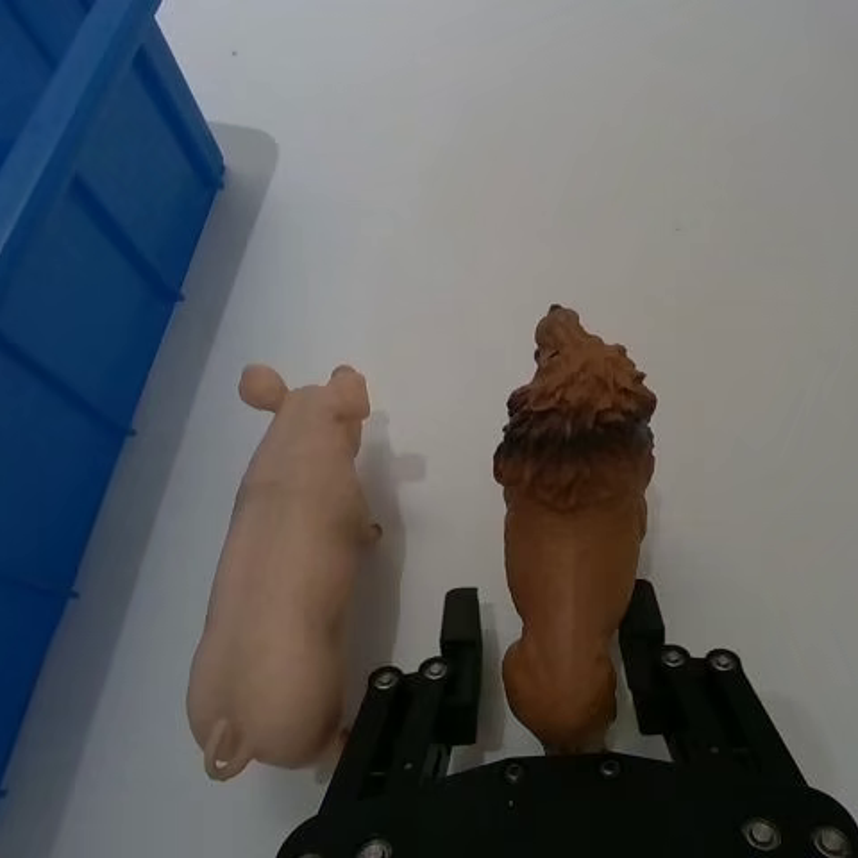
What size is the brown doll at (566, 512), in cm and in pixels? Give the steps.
True size: about 8.4 cm
Edges: (539, 737), (589, 335)
Size in the image = sqrt((589 - 539)^2 + (737 - 335)^2) = 405 px
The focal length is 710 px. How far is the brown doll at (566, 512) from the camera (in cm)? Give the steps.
Distance = focal length * true size / size in the image = 710 * 8.4 / 405 = 14.7 cm
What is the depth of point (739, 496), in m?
0.20
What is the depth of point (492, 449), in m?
0.20
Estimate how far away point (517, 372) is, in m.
0.22
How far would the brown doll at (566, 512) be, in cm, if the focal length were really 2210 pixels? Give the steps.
Distance = focal length * true size / size in the image = 2210 * 8.4 / 405 = 45.8 cm
